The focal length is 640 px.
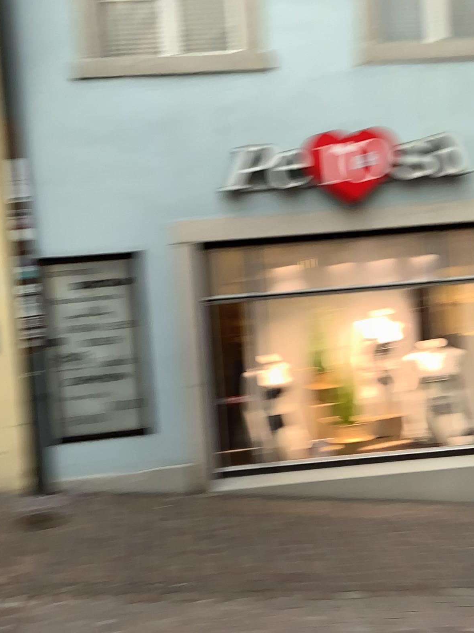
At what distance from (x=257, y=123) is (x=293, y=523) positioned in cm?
278

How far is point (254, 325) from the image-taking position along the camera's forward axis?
4920 millimetres

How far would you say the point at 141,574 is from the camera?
11.0 feet

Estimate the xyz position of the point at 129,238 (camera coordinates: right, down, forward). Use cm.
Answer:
(-79, -57, 462)

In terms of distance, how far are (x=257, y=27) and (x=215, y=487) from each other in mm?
3362

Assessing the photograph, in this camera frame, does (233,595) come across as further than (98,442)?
No

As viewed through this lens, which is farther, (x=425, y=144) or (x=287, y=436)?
(x=287, y=436)

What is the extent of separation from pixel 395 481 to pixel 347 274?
1.60 meters

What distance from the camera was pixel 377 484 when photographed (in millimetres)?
4846

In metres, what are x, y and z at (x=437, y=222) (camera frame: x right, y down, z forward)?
(1.47, -0.69, 4.72)

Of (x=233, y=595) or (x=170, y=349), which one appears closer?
(x=233, y=595)

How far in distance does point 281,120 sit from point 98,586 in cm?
329

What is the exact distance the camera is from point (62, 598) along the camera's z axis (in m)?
3.06

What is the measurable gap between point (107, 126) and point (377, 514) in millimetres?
3305

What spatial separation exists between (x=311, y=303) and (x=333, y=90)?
5.16ft

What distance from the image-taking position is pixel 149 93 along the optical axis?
15.1 ft

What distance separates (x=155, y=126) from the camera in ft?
15.1

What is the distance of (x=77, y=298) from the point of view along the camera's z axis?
460cm

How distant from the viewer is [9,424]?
4490 millimetres

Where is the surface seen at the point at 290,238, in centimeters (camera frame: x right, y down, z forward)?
(40, -59, 478)

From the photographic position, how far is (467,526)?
4277 mm
